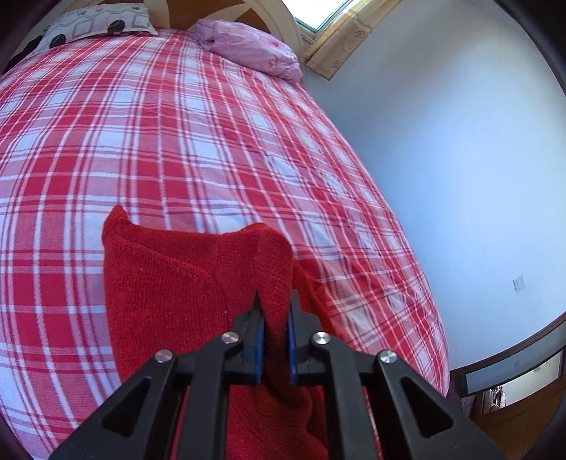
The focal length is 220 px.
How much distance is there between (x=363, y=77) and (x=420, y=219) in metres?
1.302

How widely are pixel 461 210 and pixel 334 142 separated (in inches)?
40.71

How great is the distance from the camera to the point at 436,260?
1.144 metres

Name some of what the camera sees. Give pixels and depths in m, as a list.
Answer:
- red-and-white plaid bedsheet (177, 142): 0.292 m

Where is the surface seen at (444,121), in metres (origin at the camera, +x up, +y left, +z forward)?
(0.853, -1.196, 1.009)

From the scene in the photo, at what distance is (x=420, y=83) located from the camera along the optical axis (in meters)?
1.081

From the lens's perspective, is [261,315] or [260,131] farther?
[260,131]

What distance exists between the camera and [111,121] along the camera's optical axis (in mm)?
232

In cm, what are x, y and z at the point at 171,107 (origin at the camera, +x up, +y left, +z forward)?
(26.1, 20.6, 32.5)

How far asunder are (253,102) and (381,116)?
142.4 cm

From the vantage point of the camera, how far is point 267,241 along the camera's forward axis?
0.356 feet

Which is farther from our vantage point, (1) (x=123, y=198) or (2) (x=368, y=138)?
(2) (x=368, y=138)

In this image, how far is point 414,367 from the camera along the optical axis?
326 mm

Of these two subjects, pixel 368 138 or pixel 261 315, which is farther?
pixel 368 138

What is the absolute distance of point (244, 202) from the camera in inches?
12.03

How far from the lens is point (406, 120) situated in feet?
4.083

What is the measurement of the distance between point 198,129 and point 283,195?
200 millimetres

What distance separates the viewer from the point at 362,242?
44.5 cm
